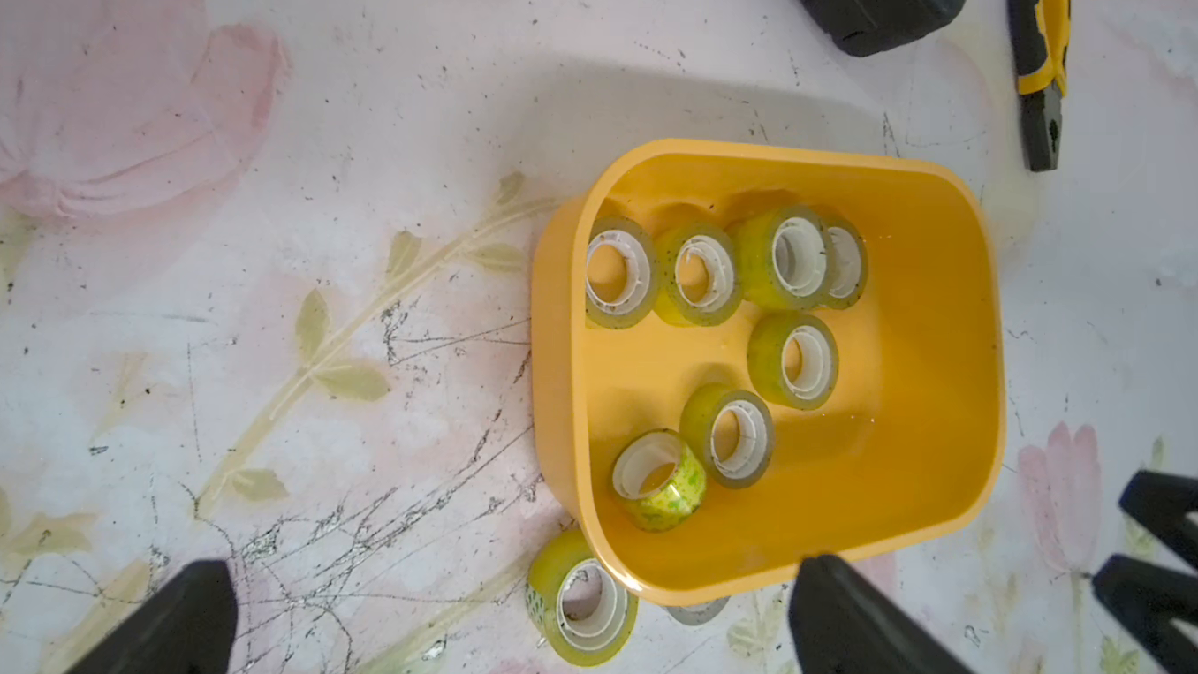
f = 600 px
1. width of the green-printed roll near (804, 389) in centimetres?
4.8cm
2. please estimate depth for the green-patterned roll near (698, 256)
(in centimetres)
29.8cm
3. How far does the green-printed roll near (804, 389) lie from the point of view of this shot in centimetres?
30.9cm
